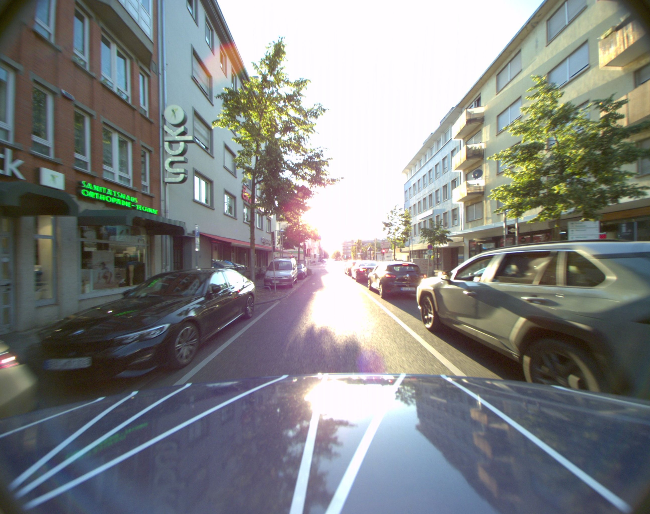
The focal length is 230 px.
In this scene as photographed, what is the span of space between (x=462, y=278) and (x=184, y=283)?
16.8 feet

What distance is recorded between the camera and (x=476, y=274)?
3572 mm

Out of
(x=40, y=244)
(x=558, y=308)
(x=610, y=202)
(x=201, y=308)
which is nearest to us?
(x=558, y=308)

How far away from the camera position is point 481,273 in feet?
11.4

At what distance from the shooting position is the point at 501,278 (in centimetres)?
287

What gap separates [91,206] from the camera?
21.3 ft

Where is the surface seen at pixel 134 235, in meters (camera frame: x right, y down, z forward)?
(-7.08, -0.88, 8.40)

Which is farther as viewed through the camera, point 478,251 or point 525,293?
point 478,251

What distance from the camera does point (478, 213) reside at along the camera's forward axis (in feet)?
65.5

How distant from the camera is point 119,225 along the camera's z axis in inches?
236

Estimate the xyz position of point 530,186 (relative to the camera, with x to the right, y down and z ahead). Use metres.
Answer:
(8.04, -2.85, 8.98)

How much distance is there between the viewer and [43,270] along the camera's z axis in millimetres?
5701

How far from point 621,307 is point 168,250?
11917mm

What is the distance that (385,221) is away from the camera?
30574 mm

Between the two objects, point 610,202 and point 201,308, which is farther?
point 610,202

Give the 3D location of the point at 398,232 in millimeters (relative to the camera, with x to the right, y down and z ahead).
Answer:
(9452, -3605, 29878)

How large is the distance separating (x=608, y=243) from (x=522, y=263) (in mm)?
13555

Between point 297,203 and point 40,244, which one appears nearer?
point 40,244

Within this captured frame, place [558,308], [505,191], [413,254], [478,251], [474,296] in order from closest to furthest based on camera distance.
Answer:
[558,308] < [474,296] < [505,191] < [478,251] < [413,254]

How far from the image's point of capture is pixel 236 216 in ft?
54.7

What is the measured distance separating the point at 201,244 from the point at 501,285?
1283 centimetres

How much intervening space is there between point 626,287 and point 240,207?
18.7 m

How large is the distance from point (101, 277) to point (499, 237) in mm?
23015
